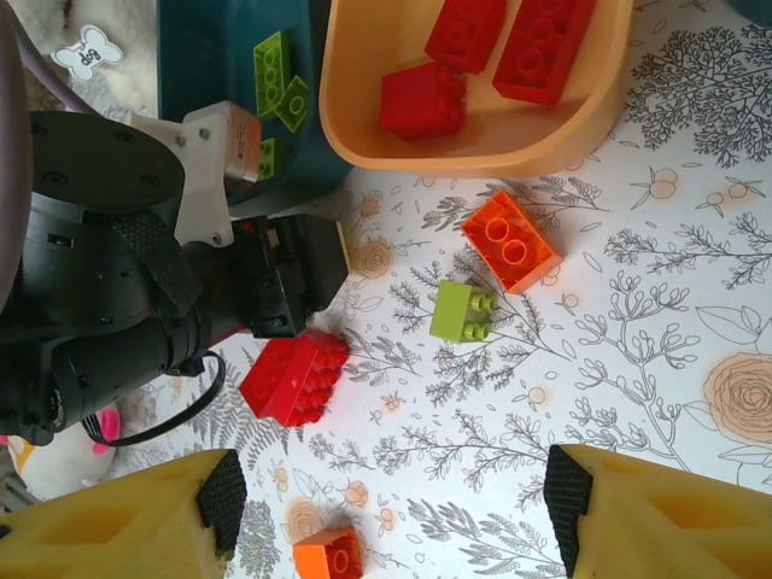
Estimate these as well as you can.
Question: Relative to the gripper, how far over to the left or right is the orange bin at 508,138? Tell me briefly.
Answer: Looks like 2.7 inches right.

Question: How far left or right, up or down, and forward or back must the fingertips move to reach the teal bin at 208,36? Tell me briefly.
Answer: Roughly 6.1 inches left, 3.9 inches up and 15.3 inches forward.

Question: Find the depth of the orange bin at 508,138. Tell me briefly.
Answer: 10.7 inches or so.

